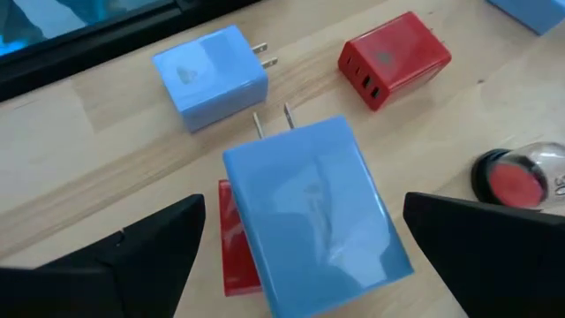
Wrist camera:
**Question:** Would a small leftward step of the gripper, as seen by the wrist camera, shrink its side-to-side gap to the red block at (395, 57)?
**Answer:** no

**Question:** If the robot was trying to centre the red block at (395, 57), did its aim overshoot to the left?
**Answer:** yes

